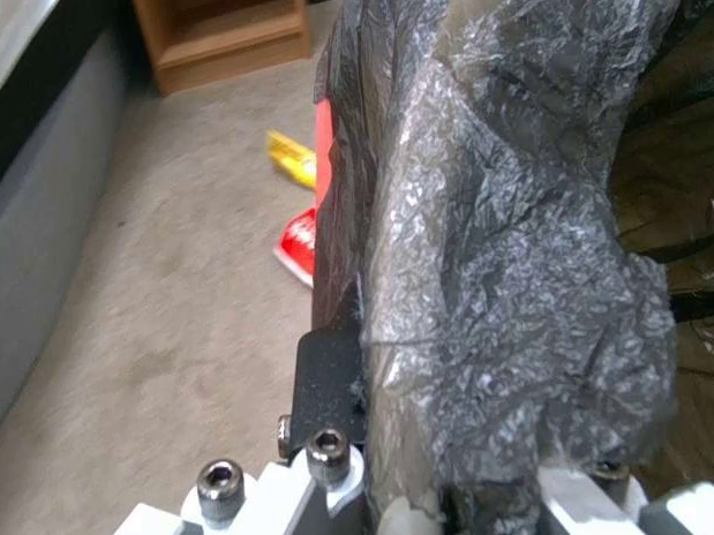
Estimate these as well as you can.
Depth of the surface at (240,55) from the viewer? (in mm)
~1301mm
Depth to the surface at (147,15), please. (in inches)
~48.8in
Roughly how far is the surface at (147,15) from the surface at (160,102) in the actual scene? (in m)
~0.146m
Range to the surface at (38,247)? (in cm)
~86.1cm
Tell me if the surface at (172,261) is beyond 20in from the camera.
yes
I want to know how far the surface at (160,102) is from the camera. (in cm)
~129.2cm
